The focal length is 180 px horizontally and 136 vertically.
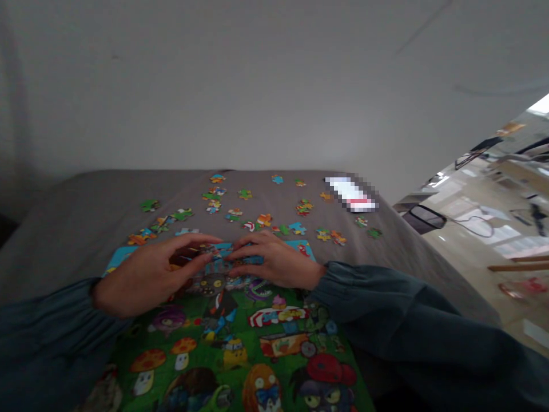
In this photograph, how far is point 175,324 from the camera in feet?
0.684

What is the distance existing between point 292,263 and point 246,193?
236 millimetres

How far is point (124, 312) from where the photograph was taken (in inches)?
6.63

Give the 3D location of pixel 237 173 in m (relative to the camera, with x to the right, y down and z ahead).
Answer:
(-0.094, -0.109, 0.461)

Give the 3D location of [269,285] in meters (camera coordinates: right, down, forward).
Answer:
(-0.007, 0.154, 0.264)

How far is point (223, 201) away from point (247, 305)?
0.244 metres

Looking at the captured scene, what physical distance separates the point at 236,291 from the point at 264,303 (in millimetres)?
44

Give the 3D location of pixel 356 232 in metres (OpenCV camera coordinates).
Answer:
(0.172, 0.073, 0.385)

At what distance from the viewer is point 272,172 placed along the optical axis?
0.496m

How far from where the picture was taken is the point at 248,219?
13.93 inches

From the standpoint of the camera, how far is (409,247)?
0.378 metres

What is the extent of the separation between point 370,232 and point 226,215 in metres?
0.305

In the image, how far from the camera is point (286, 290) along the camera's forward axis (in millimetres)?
262

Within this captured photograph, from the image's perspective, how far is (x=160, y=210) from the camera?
0.325 m

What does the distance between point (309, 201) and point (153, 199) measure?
0.321 metres

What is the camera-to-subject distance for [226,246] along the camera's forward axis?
0.303 m

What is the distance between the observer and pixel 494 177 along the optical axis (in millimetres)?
3427
